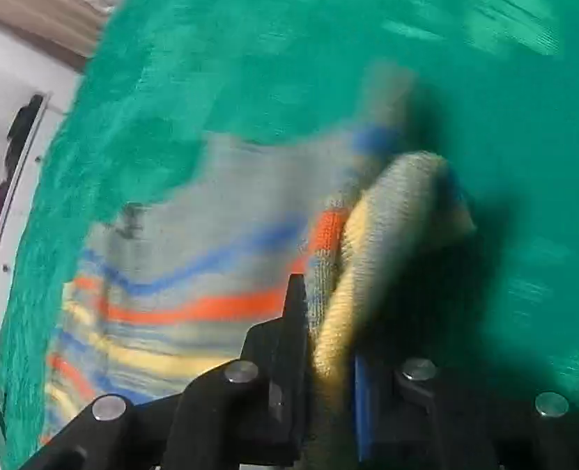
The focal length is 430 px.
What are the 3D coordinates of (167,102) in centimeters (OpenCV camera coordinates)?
(-11.7, -12.1, 37.8)

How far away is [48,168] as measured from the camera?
94.2 centimetres

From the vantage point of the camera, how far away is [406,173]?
0.106 meters

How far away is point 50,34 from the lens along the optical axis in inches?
74.79

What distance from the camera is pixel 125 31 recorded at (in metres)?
0.796

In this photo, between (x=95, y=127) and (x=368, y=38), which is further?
(x=95, y=127)

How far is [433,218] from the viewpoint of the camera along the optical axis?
0.361 feet

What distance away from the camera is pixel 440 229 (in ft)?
0.372

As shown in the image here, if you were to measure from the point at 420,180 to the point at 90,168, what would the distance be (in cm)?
54.9

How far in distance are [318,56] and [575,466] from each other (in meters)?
0.211

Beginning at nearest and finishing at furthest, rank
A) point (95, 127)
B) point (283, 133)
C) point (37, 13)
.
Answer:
1. point (283, 133)
2. point (95, 127)
3. point (37, 13)

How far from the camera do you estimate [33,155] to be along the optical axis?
1.988 metres

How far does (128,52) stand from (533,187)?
0.713 m

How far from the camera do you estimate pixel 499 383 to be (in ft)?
0.332

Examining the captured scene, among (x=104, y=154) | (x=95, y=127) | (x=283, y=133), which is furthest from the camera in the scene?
(x=95, y=127)

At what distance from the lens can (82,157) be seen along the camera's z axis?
0.626m

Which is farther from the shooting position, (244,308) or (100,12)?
(100,12)

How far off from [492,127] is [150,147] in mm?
313

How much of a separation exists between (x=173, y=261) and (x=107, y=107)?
1.533 feet

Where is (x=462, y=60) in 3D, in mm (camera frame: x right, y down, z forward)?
(64, -64, 140)

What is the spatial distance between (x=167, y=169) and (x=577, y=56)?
28.4 cm

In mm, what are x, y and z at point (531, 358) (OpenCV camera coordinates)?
(62, 35, 97)

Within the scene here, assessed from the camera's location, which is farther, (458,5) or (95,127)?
(95,127)
